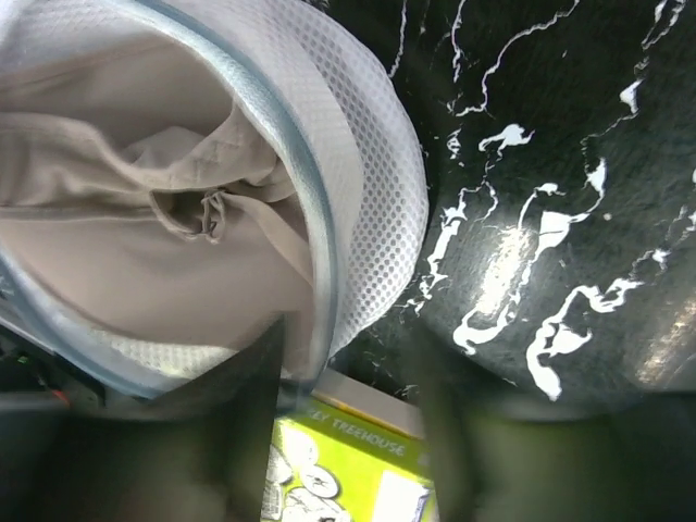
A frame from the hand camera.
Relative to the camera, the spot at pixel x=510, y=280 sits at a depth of 0.22 metres.
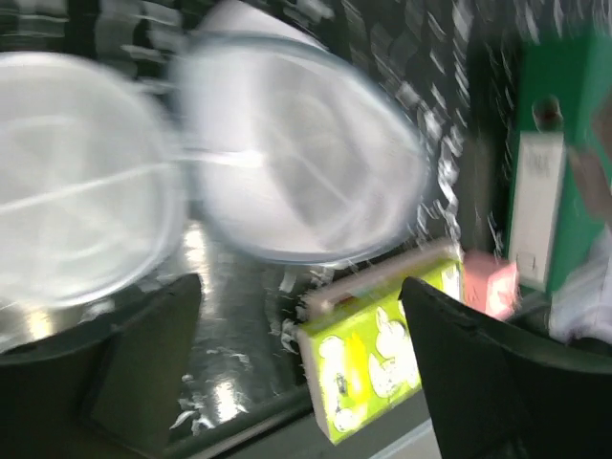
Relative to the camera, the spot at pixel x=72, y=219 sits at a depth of 0.25 metres.
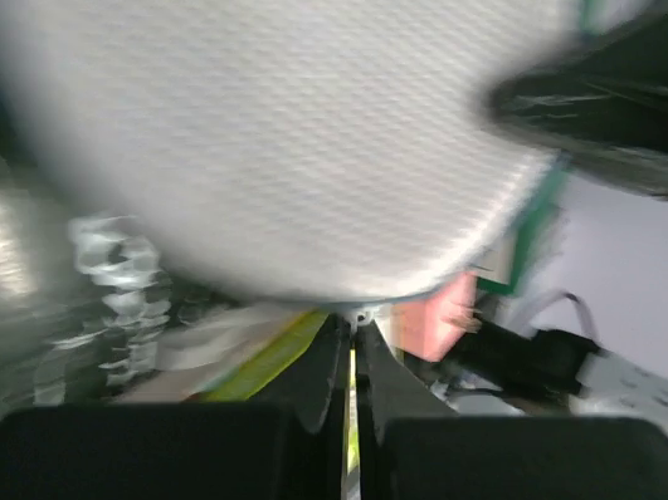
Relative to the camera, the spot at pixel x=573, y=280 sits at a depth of 0.78 metres.
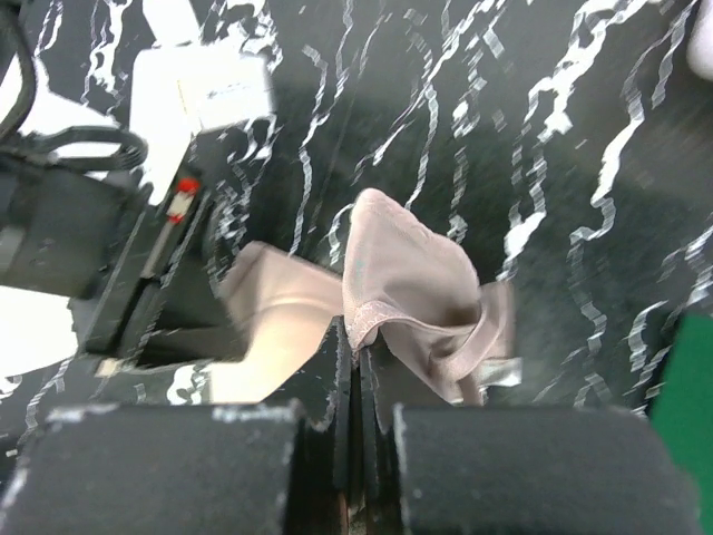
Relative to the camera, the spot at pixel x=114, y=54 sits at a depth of 0.32 metres.
